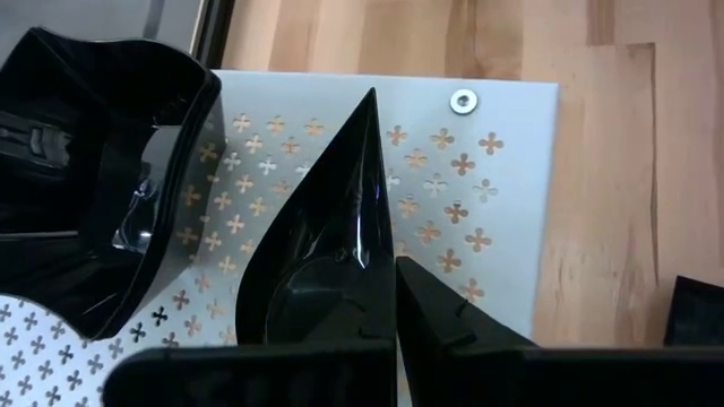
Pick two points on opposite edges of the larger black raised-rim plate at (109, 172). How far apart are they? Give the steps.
Physical span ≈ 8.5 cm
Edge pixels: (34, 300), (123, 40)
Span in the image = √((123 − 34)² + (300 − 40)²) = 275 px
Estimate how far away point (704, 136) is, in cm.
24.2
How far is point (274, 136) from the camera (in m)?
0.143
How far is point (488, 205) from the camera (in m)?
0.117
